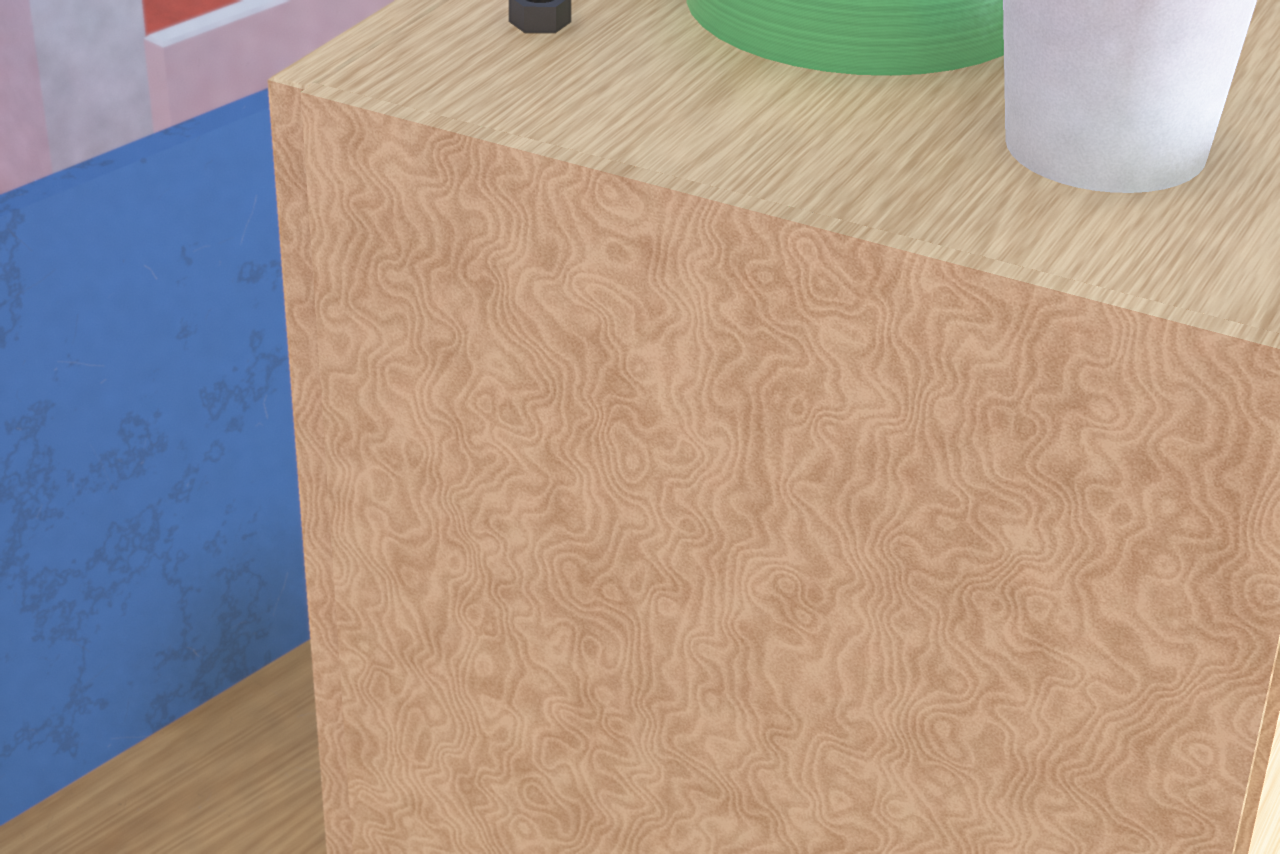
* **the spot at column 590, row 519 z-depth:** 664 millimetres
* **the spot at column 206, row 184 z-depth:** 1243 millimetres
* **the spot at column 766, row 284 z-depth:** 593 millimetres
* **the spot at column 851, row 366 z-depth:** 593 millimetres
* **the spot at column 399, row 553 z-depth:** 710 millimetres
* **the spot at column 522, row 182 z-depth:** 616 millimetres
* **the spot at column 921, row 23 depth from viewpoint:** 647 millimetres
